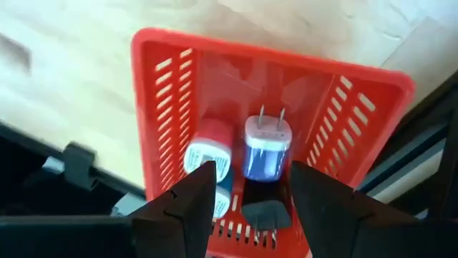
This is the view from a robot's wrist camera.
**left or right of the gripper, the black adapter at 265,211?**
right

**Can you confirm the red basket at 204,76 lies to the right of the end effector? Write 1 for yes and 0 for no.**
0

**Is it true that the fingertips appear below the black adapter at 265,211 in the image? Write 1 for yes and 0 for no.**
0

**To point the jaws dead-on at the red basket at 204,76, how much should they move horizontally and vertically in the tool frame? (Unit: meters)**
left: 0.028; up: 0.035

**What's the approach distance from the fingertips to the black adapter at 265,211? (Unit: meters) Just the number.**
0.035

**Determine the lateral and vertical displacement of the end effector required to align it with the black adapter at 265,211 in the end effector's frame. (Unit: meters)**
right: 0.014; down: 0.053

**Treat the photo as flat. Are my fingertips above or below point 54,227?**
above

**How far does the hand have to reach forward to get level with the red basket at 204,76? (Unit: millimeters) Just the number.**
61

